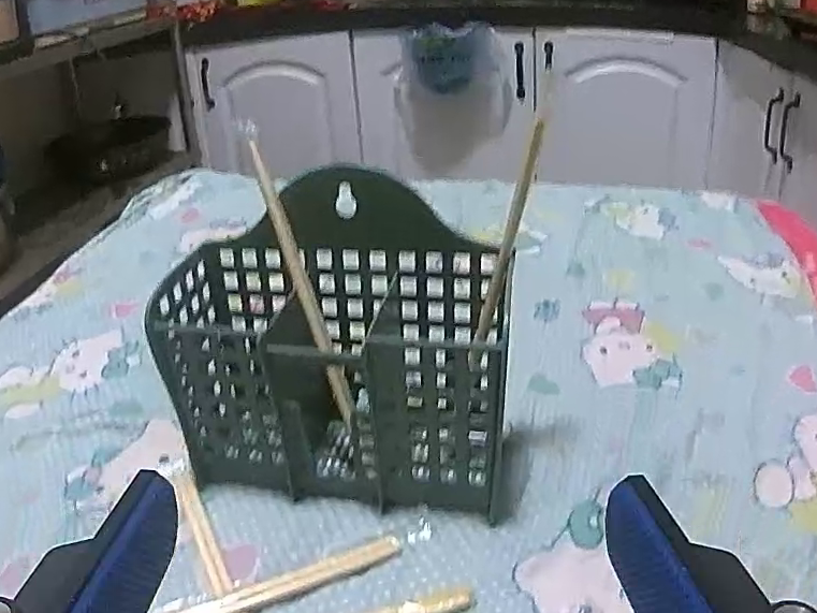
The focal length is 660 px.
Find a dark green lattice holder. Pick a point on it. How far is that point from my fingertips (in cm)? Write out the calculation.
Where the fingertips would meet: at (397, 496), depth ≈ 12.9 cm
Dark green lattice holder: at (399, 283), depth ≈ 34.7 cm
Forward = object depth - fingertip depth = 34.7 - 12.9 = 21.8 cm
Right of the fingertips ≈ 0.3 cm
Down from the fingertips ≈ -5.3 cm
Distance = √(forward² + right² + down²) = √(21.8² + 0.3² + (-5.3)²) = 22.4 cm
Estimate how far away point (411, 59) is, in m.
1.360
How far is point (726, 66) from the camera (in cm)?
117.7
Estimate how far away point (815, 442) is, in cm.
33.4
